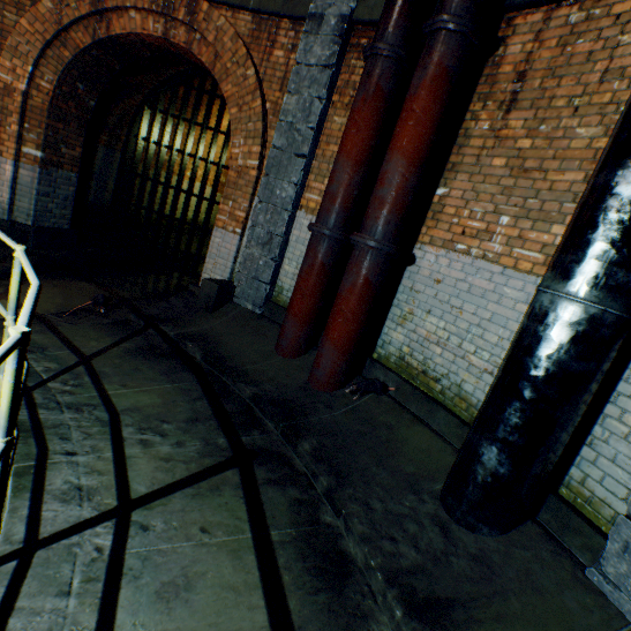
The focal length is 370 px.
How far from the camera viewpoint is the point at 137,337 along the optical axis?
15.5ft

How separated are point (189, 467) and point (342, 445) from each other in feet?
4.60

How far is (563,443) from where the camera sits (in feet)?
8.26

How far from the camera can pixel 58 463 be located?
248 cm

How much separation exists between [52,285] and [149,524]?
526 cm

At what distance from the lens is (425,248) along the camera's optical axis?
4285mm

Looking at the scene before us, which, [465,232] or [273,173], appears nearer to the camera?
[465,232]

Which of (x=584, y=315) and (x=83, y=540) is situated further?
(x=584, y=315)

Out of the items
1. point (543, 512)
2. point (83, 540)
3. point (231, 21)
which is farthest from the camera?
point (231, 21)

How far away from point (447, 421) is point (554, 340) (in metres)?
1.56

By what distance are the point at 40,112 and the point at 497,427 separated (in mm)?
8221

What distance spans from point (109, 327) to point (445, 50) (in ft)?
15.9

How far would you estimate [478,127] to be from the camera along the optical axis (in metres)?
3.95

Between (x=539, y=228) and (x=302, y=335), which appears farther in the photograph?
(x=302, y=335)

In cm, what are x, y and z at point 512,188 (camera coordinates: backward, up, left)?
(-357, 124, -194)

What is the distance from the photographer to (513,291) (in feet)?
11.2

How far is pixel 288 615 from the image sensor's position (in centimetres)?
197

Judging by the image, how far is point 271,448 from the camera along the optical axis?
3366mm

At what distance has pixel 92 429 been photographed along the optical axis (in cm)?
289

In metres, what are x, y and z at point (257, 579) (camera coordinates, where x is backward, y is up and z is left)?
(-2.11, -1.53, 0.33)

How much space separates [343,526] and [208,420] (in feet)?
5.11

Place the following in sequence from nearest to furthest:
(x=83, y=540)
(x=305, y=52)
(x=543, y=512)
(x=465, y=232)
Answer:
(x=83, y=540), (x=543, y=512), (x=465, y=232), (x=305, y=52)

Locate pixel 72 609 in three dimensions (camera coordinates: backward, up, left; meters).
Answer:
(-1.71, -1.36, 1.12)
